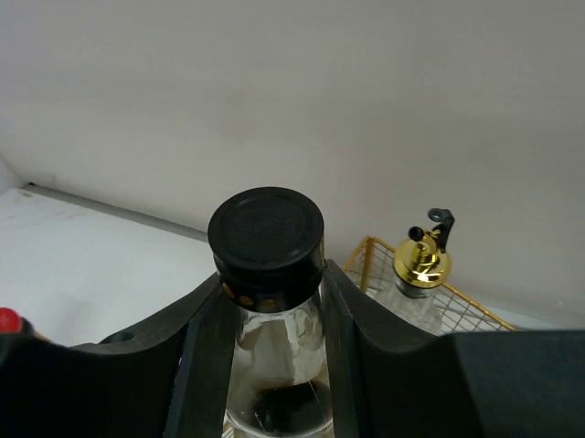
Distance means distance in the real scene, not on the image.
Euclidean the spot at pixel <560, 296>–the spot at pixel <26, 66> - 825 mm
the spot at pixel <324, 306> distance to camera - 119 mm
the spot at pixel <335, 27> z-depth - 336 mm
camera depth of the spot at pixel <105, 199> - 719 mm
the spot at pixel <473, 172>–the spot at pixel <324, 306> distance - 345 mm
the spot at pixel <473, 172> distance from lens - 397 mm
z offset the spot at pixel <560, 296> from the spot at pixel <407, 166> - 68 mm
